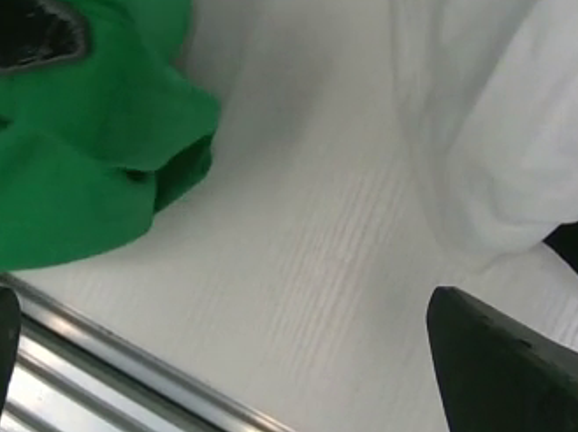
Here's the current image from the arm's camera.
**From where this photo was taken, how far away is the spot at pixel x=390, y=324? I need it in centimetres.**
Roughly 35.7 cm

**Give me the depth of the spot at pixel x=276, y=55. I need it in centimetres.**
Roughly 37.7 cm

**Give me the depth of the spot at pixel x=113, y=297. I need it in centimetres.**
Roughly 39.4 cm

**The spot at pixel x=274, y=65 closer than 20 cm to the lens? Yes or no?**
No

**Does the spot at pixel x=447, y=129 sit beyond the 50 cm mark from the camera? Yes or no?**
No

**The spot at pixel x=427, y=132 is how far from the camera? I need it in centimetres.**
Roughly 34.3 cm

